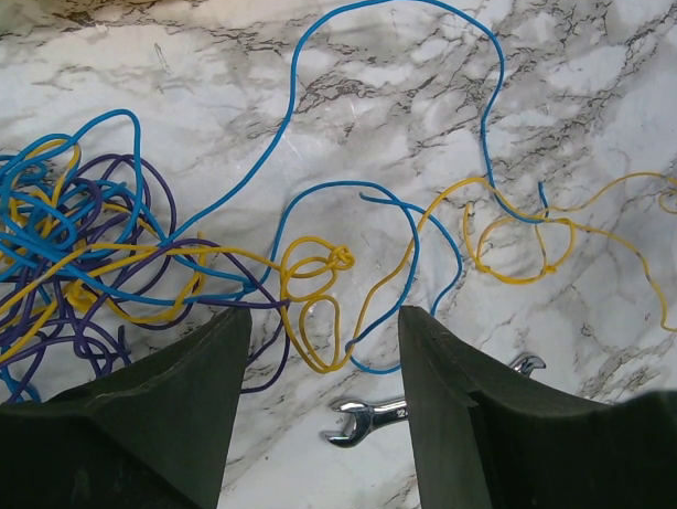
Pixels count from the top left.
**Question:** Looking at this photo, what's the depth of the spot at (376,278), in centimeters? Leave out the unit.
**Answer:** 21.9

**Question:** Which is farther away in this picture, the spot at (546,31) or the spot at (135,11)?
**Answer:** spot at (546,31)

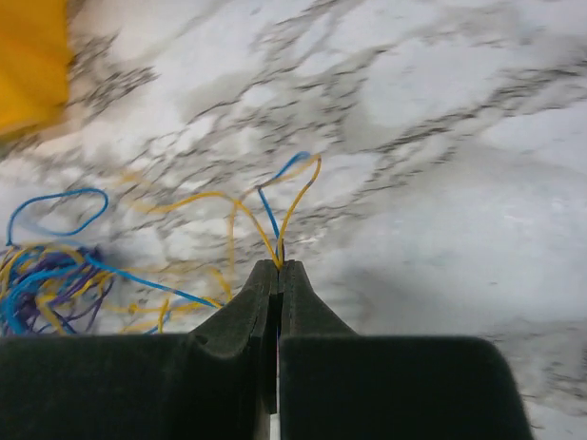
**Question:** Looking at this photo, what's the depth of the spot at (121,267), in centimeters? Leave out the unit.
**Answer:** 24.7

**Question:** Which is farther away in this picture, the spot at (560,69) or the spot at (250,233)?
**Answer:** spot at (250,233)

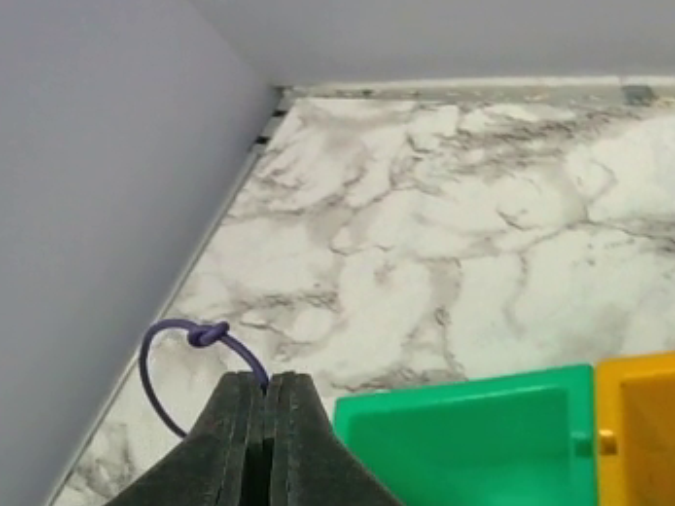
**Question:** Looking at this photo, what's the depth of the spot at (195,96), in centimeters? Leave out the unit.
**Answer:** 67.7

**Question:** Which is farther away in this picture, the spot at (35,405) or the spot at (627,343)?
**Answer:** spot at (35,405)

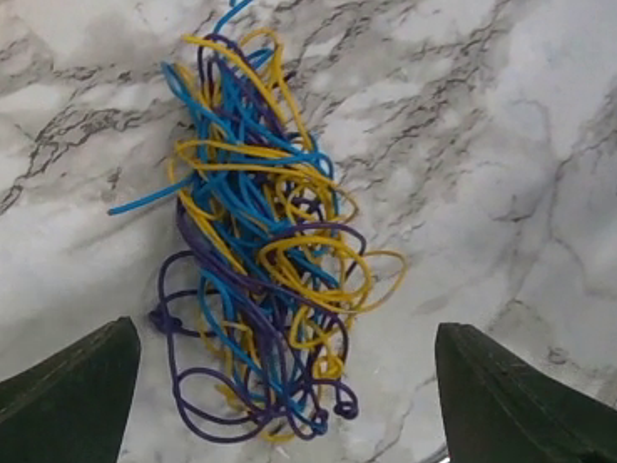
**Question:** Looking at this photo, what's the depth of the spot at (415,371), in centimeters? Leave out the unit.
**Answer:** 26.8

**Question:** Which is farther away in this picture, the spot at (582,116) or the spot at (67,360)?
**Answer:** spot at (582,116)

